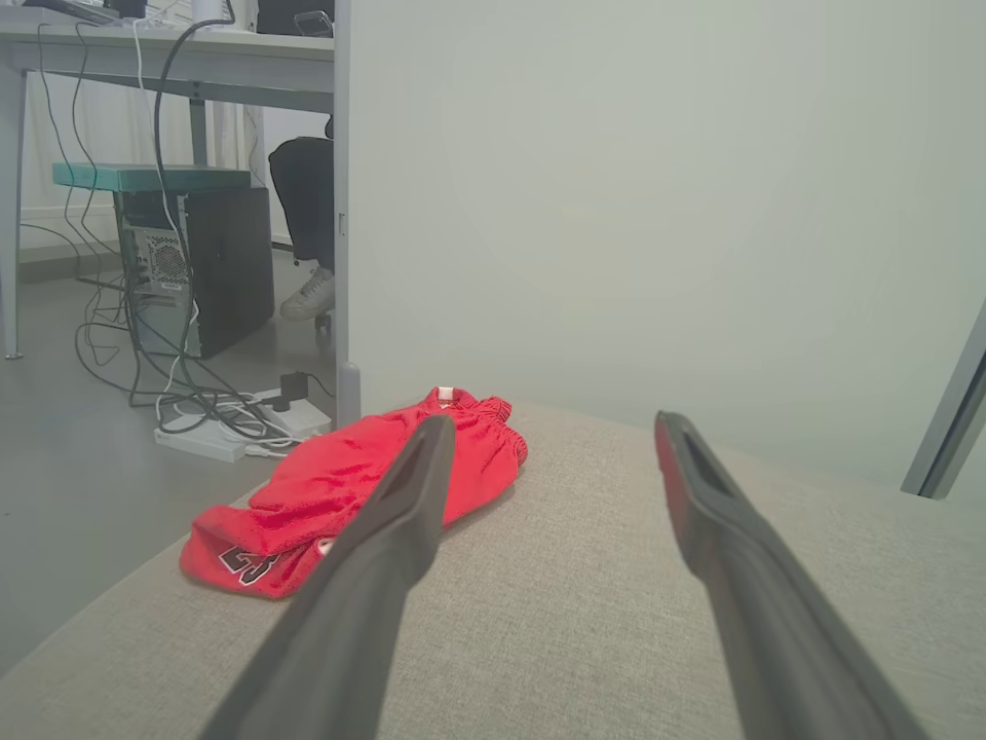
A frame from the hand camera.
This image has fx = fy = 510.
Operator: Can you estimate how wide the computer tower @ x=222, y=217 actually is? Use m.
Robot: The computer tower @ x=222, y=217: about 0.432 meters.
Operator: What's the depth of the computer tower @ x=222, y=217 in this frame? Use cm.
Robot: The depth is 149.1 centimeters.
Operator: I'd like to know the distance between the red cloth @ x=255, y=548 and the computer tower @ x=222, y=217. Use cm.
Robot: My estimate is 154.5 centimeters.
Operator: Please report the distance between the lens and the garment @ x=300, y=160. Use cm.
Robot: Roughly 125.6 centimeters from the viewpoint.
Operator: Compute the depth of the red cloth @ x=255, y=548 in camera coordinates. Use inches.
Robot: Roughly 11.7 inches from the viewpoint.
